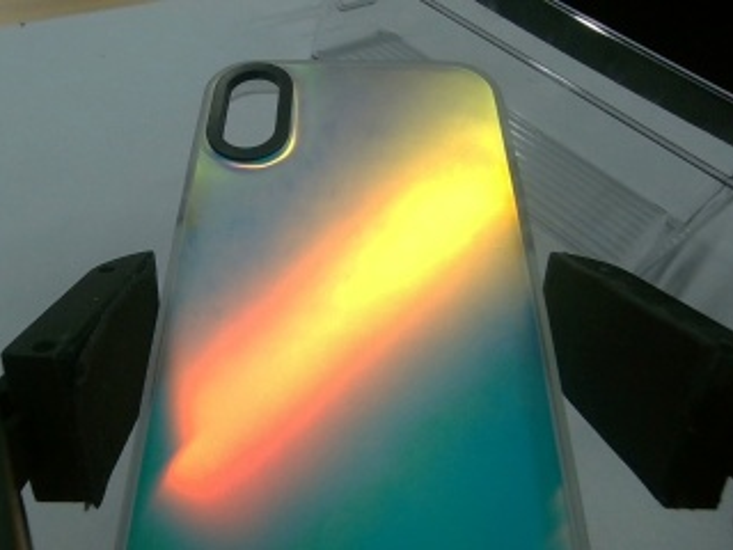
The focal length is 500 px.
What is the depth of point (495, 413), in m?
0.076
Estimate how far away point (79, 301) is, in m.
0.077
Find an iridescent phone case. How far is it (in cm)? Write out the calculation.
Location: (351, 333)
Opposite edges: (168, 305), (534, 305)
Apparent size = 534 - 168 = 366 px
Actual size: about 6.1 cm
Depth = focal length * actual size / apparent size = 500 * 6.1 / 366 = 8.3 cm
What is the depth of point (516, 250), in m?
0.087
